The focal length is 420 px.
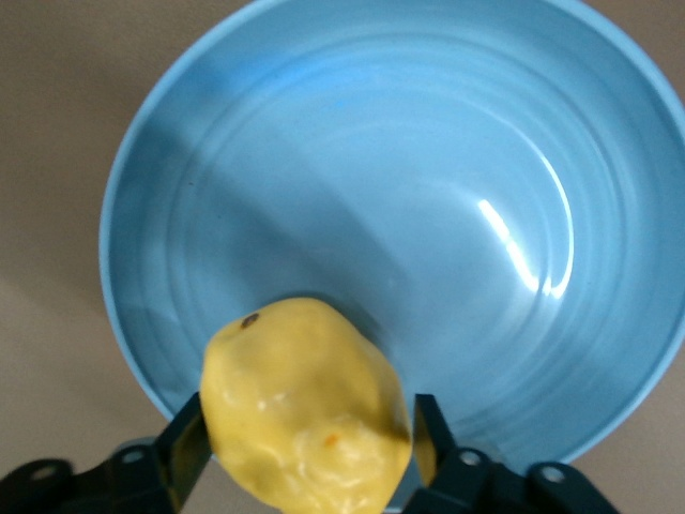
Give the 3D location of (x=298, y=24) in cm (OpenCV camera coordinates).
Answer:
(-1.4, -6.8, 11.9)

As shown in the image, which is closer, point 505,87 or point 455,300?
point 505,87

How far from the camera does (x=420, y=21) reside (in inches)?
4.81

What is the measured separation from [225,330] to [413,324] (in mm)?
72

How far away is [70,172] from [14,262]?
4.7cm

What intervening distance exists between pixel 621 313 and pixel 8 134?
0.232m

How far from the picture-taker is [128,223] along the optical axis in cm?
14.1

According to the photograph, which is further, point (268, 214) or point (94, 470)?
point (268, 214)

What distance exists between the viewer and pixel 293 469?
126 millimetres

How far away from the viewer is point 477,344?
16.8 cm

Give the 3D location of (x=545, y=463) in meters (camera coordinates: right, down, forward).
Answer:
(0.051, 0.052, 0.105)

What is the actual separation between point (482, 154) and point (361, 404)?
0.304 feet

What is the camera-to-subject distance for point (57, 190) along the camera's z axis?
0.151 meters

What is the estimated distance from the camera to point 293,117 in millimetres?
138

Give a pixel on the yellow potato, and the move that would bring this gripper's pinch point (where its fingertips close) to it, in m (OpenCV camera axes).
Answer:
(305,413), offset (-0.002, -0.012, -0.035)

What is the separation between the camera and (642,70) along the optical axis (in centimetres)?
12.2

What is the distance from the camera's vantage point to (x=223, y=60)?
121 millimetres
